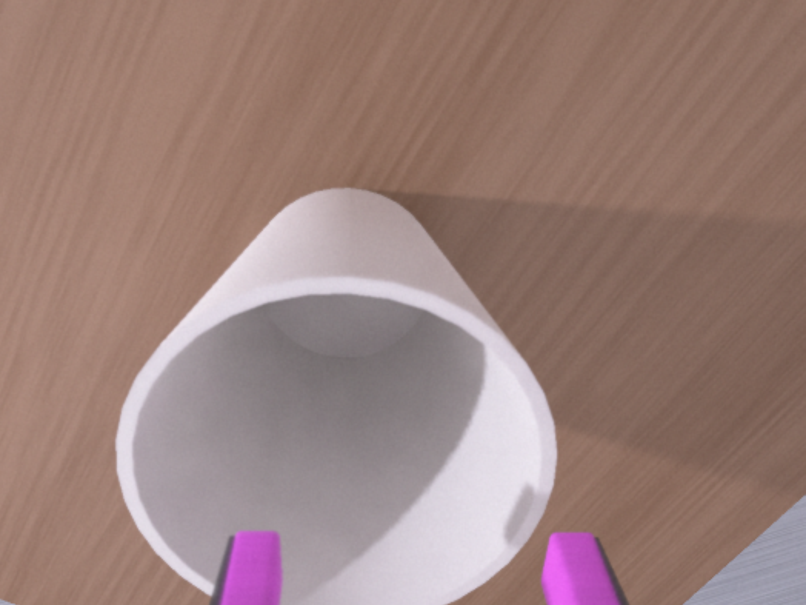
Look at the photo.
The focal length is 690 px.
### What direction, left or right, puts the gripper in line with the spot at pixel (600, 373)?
right

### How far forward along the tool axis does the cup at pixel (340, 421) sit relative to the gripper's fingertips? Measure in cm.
~8.2 centimeters

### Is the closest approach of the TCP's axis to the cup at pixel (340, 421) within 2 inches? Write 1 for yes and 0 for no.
1

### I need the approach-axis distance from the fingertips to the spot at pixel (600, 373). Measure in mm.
~118 millimeters

